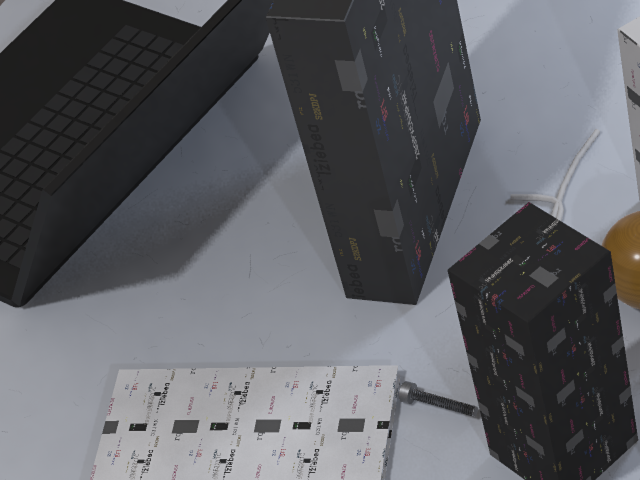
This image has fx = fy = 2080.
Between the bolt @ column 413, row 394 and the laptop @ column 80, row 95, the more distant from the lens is the laptop.
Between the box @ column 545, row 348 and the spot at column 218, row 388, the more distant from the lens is the spot at column 218, row 388.
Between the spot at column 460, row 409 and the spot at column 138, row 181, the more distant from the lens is the spot at column 138, row 181.
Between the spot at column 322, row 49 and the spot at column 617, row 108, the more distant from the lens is the spot at column 617, row 108.
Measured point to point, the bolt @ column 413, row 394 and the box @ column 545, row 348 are 0.21 m apart.
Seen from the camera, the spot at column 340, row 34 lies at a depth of 1.35 m.
